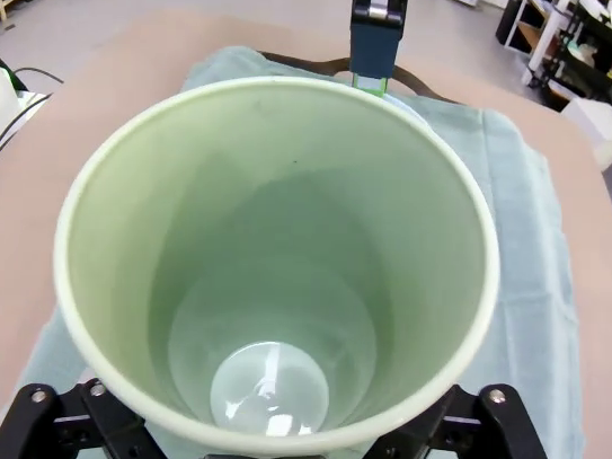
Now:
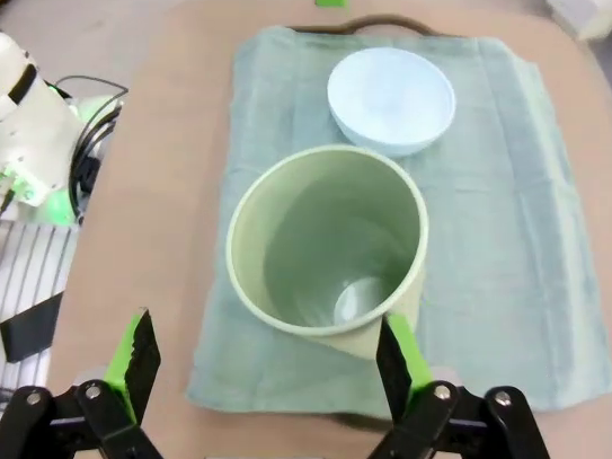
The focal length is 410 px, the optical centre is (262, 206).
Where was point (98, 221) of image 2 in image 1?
out of view
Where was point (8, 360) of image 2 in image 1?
out of view
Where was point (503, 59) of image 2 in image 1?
[509, 140]
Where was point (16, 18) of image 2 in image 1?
[31, 16]
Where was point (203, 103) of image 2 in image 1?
[132, 112]
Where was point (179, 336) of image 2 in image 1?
out of view
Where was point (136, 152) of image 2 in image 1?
[39, 149]
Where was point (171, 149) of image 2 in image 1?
[76, 154]
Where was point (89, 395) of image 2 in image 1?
on the gripper
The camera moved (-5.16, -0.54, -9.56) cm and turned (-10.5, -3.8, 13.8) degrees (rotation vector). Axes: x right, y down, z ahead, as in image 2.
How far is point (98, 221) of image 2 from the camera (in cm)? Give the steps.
Same point in image 1: out of view, so can't triangulate
Depth ~ 37.5 cm
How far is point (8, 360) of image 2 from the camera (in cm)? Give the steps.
Same point in image 1: out of view, so can't triangulate
Depth ~ 45.6 cm
